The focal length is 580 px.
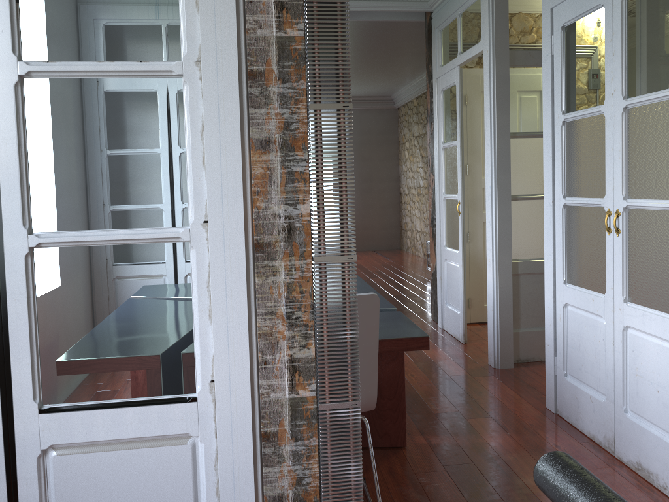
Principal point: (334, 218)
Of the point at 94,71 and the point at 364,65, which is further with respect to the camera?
the point at 364,65

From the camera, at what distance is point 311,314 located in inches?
61.0

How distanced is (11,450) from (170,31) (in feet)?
3.78

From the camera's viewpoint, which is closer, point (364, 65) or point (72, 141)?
point (72, 141)

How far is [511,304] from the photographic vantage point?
3.94m

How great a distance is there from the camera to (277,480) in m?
1.56

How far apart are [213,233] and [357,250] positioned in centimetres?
997

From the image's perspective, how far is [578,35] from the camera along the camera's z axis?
2846 mm

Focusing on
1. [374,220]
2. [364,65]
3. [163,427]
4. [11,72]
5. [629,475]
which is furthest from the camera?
[374,220]

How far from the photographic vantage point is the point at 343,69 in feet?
4.96

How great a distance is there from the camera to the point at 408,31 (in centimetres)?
650

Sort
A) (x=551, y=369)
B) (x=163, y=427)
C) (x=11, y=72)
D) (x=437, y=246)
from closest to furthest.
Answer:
(x=11, y=72), (x=163, y=427), (x=551, y=369), (x=437, y=246)

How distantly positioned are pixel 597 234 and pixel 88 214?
227 cm

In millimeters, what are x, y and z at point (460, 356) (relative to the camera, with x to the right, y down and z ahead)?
(932, 1017, 4267)

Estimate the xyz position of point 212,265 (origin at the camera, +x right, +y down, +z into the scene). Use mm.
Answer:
(-320, 124, 1519)

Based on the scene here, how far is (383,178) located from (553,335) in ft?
27.6

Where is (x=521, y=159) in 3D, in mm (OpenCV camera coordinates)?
(1294, -413, 4014)

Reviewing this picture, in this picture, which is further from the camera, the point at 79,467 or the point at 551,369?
the point at 551,369

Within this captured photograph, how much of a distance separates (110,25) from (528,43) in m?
4.52

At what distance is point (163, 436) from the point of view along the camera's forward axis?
154 cm

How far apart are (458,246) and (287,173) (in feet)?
11.0

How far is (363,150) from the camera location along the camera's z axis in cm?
1135

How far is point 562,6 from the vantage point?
2954 mm
